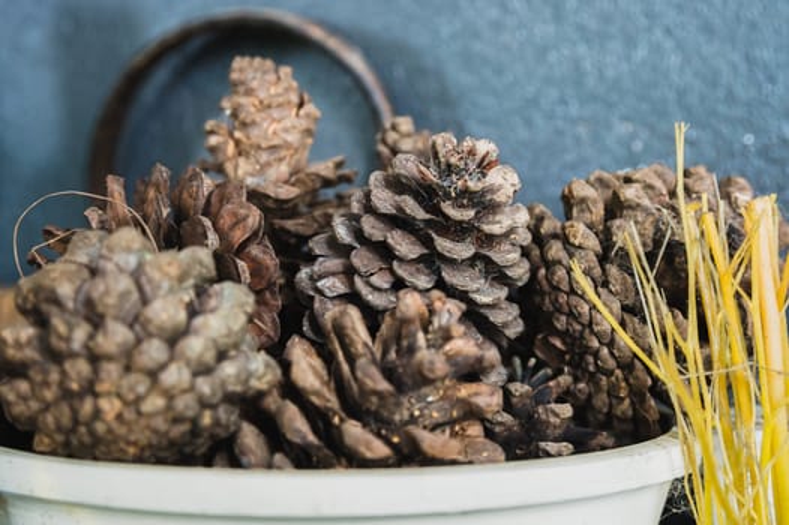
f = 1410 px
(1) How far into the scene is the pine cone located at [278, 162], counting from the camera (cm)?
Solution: 43.4 centimeters
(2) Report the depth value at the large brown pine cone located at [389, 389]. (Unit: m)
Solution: 0.326 meters
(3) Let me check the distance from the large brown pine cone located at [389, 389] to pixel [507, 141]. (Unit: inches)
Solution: 7.8 inches
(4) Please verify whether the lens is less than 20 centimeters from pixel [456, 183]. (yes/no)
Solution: No
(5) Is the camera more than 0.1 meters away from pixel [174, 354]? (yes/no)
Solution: Yes
